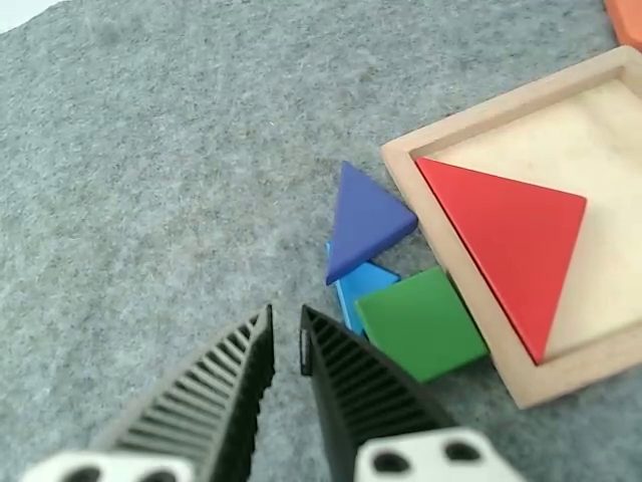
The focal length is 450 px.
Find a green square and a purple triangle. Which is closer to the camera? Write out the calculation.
Green square: pixel (421, 323), depth ~ 16.2 cm
Purple triangle: pixel (366, 217), depth ~ 19.2 cm
Compare the depths: 16.2 < 19.2
Answer: green square
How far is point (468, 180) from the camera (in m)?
0.195
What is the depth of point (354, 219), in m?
0.192
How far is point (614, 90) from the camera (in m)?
0.204
